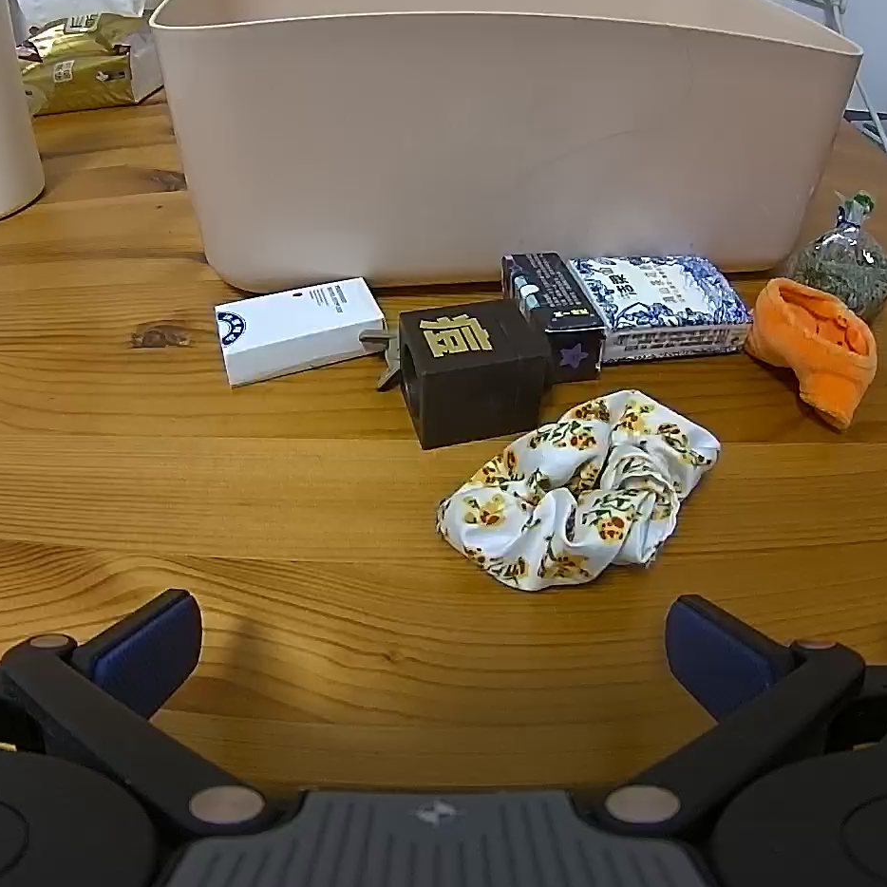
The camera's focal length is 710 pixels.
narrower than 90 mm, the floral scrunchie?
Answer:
yes
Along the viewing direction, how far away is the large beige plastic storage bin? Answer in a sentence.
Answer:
It's 223 mm away.
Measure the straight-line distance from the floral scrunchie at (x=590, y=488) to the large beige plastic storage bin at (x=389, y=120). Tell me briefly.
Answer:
Estimated: 137 mm.
